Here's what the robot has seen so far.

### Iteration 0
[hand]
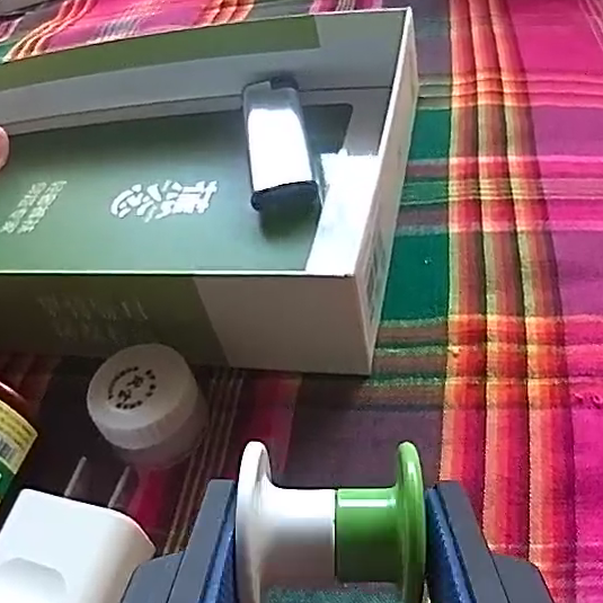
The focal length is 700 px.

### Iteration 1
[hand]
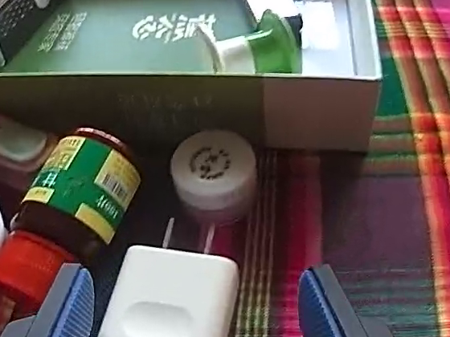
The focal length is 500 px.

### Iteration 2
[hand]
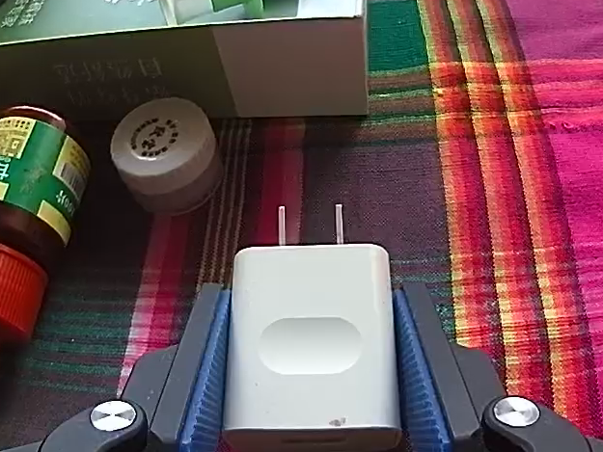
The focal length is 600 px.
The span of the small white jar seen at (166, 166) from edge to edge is 26 millimetres.
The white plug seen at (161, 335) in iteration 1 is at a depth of 120 millimetres.
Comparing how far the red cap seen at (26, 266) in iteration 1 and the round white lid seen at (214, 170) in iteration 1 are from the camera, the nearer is the red cap.
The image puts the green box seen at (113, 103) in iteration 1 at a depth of 171 millimetres.
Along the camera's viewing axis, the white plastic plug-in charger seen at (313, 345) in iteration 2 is 107 millimetres out.
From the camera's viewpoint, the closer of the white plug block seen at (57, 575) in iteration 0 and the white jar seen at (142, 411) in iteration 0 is the white plug block.
